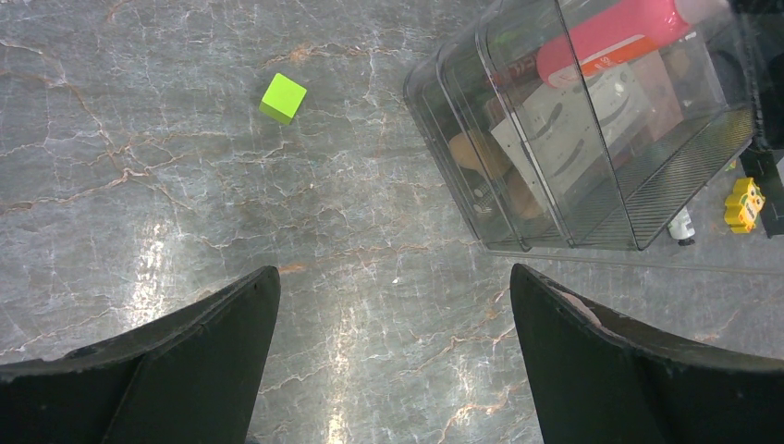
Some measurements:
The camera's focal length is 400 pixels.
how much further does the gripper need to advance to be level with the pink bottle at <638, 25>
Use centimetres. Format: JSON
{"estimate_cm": 14.9}
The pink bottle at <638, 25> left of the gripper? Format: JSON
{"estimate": false}
